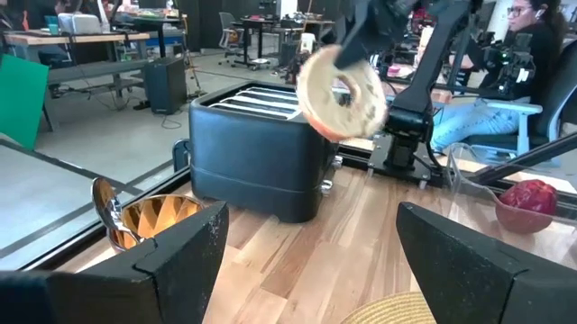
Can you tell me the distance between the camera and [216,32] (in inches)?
189.52

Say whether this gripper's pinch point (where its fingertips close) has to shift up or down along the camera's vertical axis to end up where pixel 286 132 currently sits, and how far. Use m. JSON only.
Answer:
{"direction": "up", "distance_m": 0.064}

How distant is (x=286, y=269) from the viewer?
1.280 feet

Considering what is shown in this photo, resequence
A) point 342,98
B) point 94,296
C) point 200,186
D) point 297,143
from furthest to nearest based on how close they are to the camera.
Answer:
point 200,186 > point 297,143 > point 342,98 > point 94,296

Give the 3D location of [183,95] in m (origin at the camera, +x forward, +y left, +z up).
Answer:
(3.654, 1.341, 0.867)

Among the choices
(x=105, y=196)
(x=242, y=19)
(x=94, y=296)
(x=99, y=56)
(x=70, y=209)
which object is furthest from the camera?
(x=242, y=19)

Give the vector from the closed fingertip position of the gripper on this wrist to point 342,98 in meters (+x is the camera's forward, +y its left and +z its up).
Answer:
(0.218, -0.048, 0.094)

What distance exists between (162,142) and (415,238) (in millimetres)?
2949

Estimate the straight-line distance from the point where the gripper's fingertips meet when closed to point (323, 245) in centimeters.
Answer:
34.6

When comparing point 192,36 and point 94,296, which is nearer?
point 94,296

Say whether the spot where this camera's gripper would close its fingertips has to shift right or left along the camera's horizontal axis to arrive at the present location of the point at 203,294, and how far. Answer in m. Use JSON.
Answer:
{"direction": "left", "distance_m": 0.035}

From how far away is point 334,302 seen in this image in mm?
348

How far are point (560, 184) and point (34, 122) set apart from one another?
3417mm

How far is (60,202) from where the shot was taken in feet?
6.082

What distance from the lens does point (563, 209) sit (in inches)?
20.90

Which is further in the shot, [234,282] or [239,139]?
[239,139]

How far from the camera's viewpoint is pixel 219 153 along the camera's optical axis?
459 millimetres

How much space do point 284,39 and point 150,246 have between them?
4.892 metres

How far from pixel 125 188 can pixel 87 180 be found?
34.3cm

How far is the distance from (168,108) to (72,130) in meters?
0.972

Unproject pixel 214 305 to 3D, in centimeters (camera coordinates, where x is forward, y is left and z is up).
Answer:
(33.6, 8.8, -16.3)

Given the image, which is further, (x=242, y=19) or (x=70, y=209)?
(x=242, y=19)

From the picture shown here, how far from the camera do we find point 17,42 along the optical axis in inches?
92.61

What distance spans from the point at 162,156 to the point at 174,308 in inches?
104.53

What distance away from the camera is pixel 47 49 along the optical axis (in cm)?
256.4

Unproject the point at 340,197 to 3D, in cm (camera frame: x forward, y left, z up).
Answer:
(55.6, -9.5, -6.2)

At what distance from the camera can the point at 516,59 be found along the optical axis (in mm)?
1369
